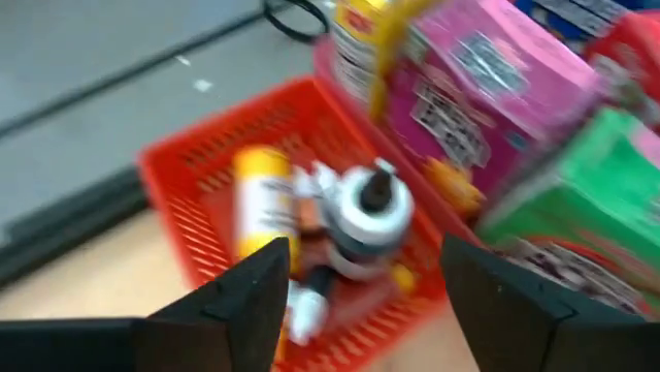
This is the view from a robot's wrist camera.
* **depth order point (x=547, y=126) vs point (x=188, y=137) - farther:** Point (x=188, y=137)
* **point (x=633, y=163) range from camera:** 11.0 centimetres
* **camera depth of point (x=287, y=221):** 18.8 centimetres
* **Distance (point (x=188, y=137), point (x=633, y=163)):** 19.7 centimetres
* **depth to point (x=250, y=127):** 20.2 centimetres
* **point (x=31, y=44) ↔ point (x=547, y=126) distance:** 193.9 centimetres
